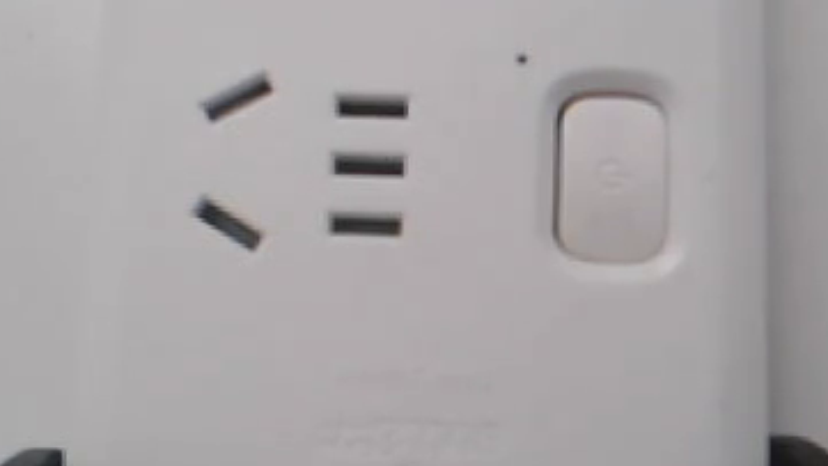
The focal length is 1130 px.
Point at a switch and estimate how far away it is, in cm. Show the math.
Pixel: (615, 136)
Edge pixels: (611, 97), (611, 262)
Size in the image = 262 − 97 = 165 px
Actual size ≈ 1.7 cm
Distance = focal length × actual size ÷ size in the image = 1130 × 1.7 ÷ 165 = 11.6 cm
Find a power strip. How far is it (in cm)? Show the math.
Pixel: (420, 412)
Edge pixels: (95, 226), (762, 226)
Size in the image = 762 − 95 = 667 px
Actual size ≈ 6.7 cm
Distance = focal length × actual size ÷ size in the image = 1130 × 6.7 ÷ 667 = 11.4 cm
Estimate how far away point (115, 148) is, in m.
0.116
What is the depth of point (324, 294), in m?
0.112
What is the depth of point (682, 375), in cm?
10.9
